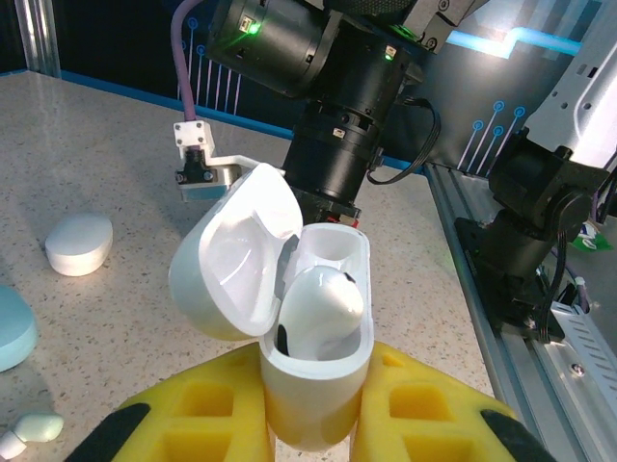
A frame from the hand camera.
In this picture, how far from the camera is the white pebble-shaped plastic charging case near (313, 414)? Report lengths in metres.
0.073 meters

Please tell me the depth of the white stemmed plastic earbud near (323, 300) as seen from the camera. Report lengths in metres.
0.072 meters

Estimate the distance from the camera to the small pale earbud near (39, 425). Report lengths in metres.
0.186 meters

What's the distance to the spot at (331, 351) from the camera position? Report lengths in metres.
0.074 meters

Report the point-to-point distance between the small pale earbud near (39, 425) and the white stemmed plastic earbud near (323, 300). Report lengths in metres.
0.198 meters

